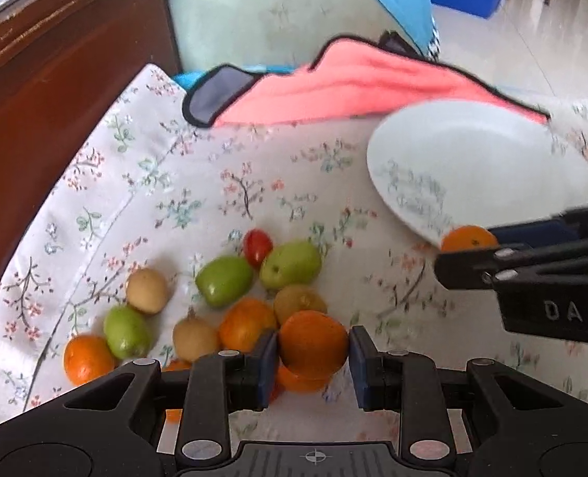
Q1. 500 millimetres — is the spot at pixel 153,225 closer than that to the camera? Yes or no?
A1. Yes

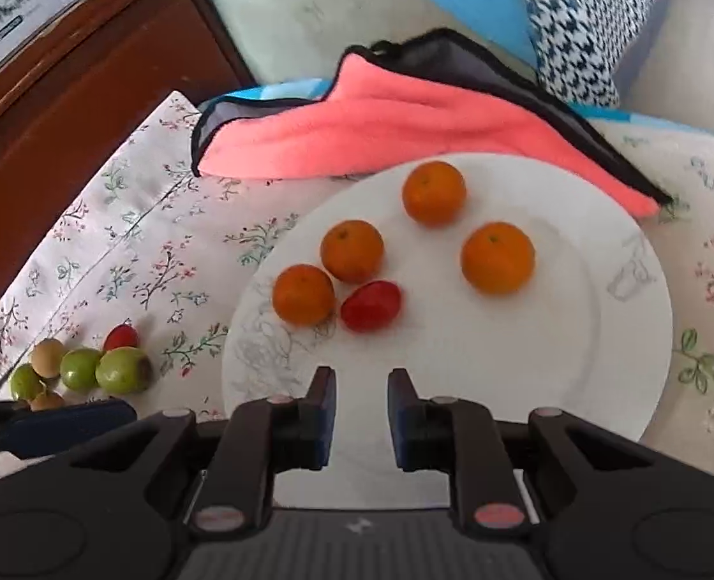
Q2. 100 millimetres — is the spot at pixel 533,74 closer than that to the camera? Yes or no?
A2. No

